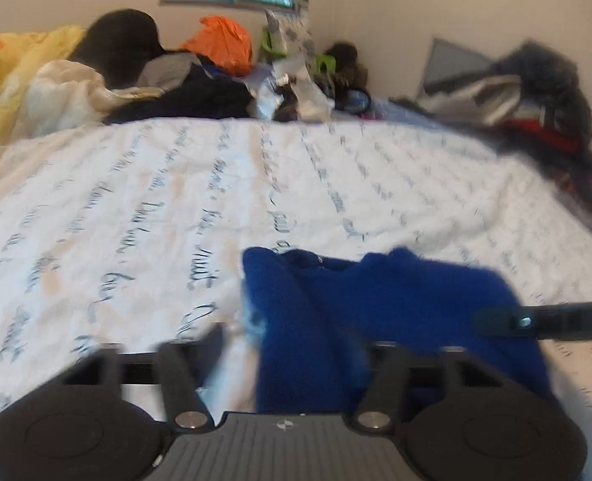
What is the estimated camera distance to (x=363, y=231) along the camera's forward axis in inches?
11.59

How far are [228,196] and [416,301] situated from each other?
0.215 meters

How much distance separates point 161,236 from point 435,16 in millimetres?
2571

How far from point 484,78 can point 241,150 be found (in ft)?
5.081

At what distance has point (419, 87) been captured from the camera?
211.5 centimetres

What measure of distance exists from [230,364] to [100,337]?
0.085 metres

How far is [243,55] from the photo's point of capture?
116.0 centimetres

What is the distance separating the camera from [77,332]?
155mm

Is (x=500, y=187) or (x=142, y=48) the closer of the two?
(x=500, y=187)

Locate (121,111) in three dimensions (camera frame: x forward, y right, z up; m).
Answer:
(0.493, -0.331, 0.254)

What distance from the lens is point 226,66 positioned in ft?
3.656

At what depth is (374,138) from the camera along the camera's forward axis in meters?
0.555

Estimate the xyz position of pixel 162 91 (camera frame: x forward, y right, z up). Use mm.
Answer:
(553, -275, 315)

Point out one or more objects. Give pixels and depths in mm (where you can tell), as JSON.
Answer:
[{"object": "blue fleece garment", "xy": [392, 294], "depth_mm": 166}, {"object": "orange bag", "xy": [221, 44], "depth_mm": 1124}, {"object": "yellow blanket", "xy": [5, 73]}]

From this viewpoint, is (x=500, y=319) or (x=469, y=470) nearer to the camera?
(x=469, y=470)

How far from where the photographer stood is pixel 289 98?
64.0 centimetres

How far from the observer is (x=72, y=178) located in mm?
300

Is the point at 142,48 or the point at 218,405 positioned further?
the point at 142,48
